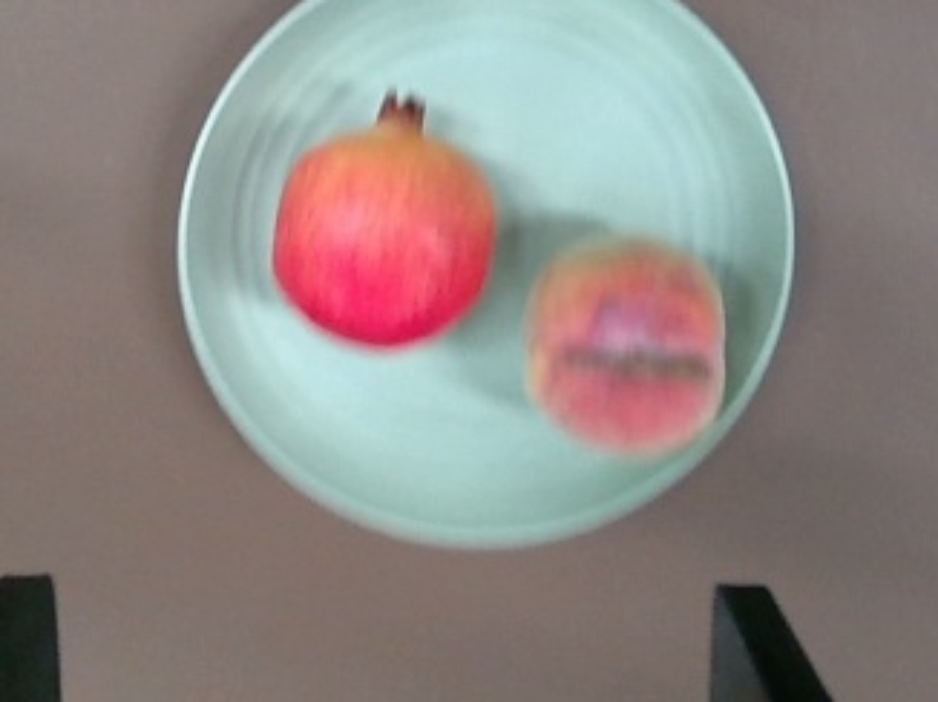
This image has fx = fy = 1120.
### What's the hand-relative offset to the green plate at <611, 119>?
right by 6.8 centimeters / up by 6.1 centimeters / forward by 26.8 centimeters

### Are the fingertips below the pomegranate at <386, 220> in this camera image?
yep

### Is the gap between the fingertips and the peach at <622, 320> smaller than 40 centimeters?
yep

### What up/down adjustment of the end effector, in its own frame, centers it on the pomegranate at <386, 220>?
up by 3.1 centimeters

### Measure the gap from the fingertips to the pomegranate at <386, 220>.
20.3 centimeters

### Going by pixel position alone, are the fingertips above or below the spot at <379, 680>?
above

